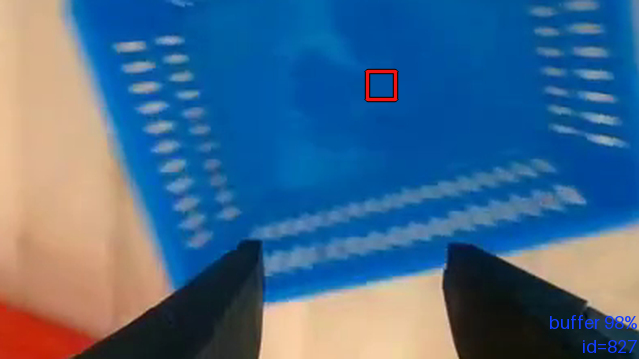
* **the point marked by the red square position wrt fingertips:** 1.6 cm to the right; 1.5 cm up; 10.2 cm forward
